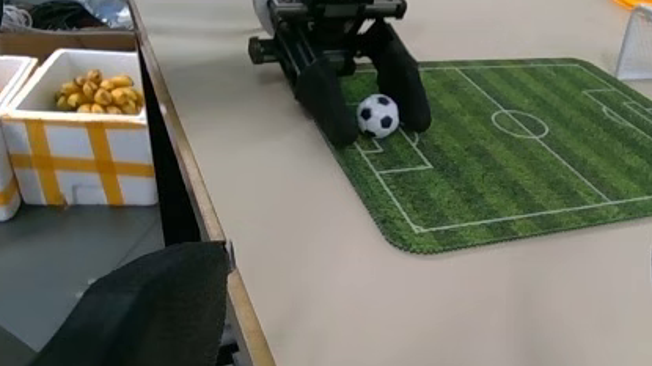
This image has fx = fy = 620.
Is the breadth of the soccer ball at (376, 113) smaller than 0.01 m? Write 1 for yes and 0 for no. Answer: 0
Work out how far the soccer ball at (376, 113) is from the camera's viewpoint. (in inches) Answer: Depth: 12.9 in.
